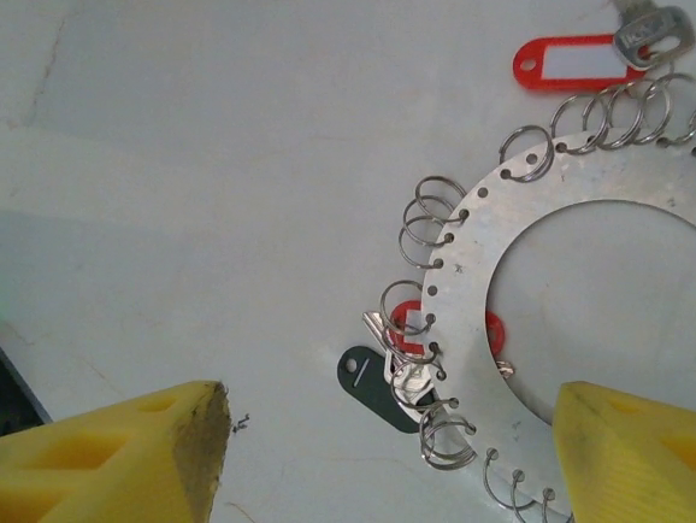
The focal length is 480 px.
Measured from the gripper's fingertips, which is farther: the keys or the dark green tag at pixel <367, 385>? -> The keys.
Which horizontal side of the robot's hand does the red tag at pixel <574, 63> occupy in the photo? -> Right.
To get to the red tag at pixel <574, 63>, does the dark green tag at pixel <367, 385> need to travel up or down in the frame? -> Up.
